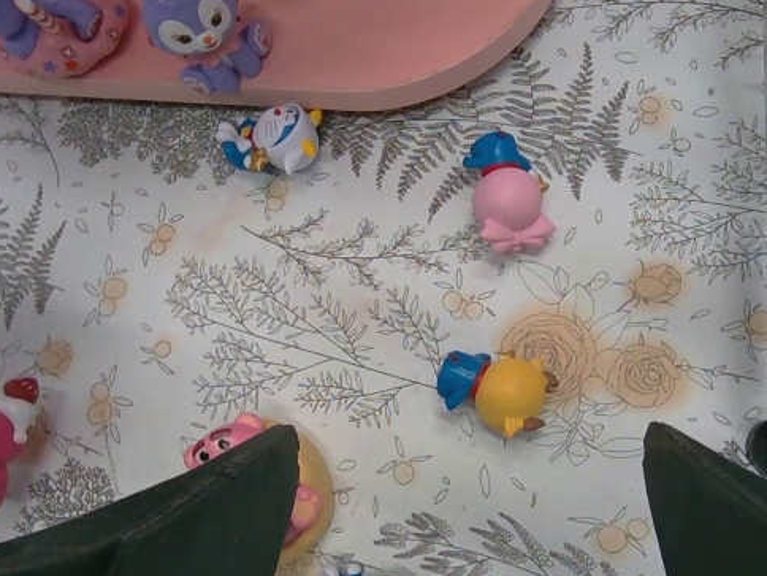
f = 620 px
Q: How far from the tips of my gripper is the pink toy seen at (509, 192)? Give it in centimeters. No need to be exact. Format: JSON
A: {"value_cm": 14}
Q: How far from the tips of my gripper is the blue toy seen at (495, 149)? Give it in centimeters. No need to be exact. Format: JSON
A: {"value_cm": 16}
